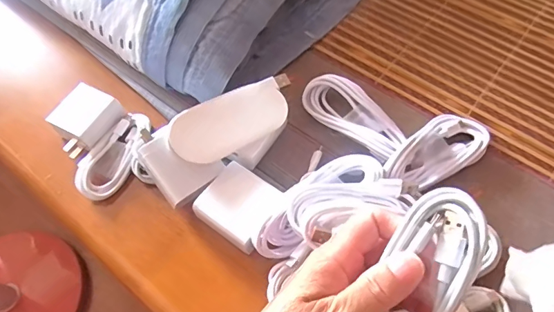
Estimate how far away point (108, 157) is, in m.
0.391
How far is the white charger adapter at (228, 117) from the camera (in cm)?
36.2
